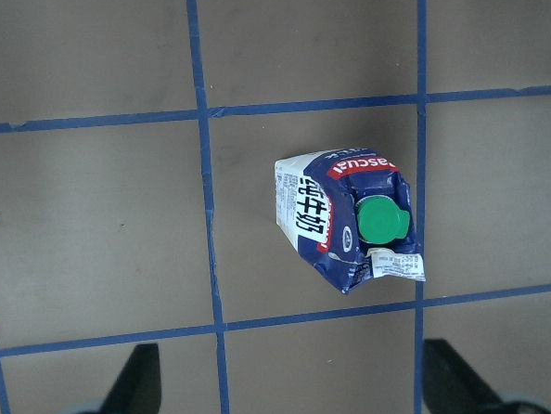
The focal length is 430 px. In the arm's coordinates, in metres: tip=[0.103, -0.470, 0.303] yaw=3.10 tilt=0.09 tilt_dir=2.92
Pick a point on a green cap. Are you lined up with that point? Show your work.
Green cap: pixel (382, 223)
Where the gripper would land: (241, 212)
Error right in the image ≈ 0.084 m
Error up in the image ≈ 0.021 m, ignoring height (the point only appears below the landing spot because of the viewpoint)
Image right, in the arm's axes = (cos(yaw), sin(yaw)) = (cos(3.10), sin(3.10)) = (-0.999, 0.042)
Image up, in the arm's axes = (-sin(yaw), cos(yaw)) = (-0.042, -0.999)
Move = error right * image right + error up * image up = 0.084 * (-0.999, 0.042) + 0.021 * (-0.042, -0.999) = (-0.085, -0.017) m
New position = tip + move = (0.103, -0.470) + (-0.085, -0.017) = (0.018, -0.487) m
Length of the move = sqrt((-0.085)^2 + (-0.017)^2) = 0.087 m
Lined up (within 0.02 m)? 0.087 >= 0.02, so no
